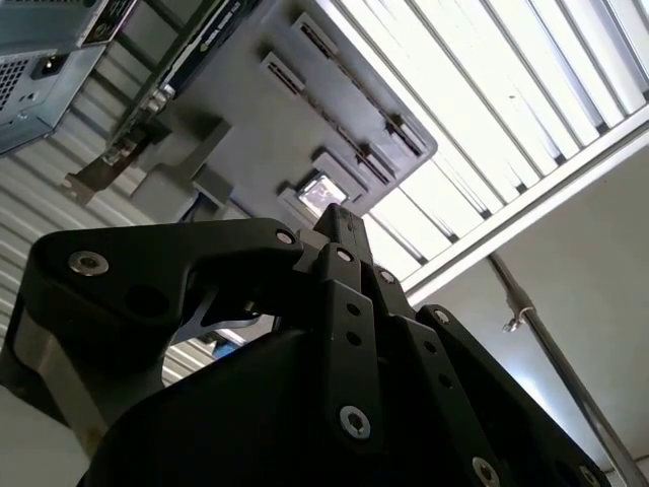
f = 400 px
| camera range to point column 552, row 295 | 1.113m |
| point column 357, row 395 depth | 0.070m |
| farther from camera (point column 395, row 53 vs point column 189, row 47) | point column 395, row 53 |
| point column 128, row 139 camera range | 0.301m |
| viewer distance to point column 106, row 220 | 0.402m |
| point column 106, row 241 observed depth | 0.080m |
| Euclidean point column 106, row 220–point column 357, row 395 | 0.404m |
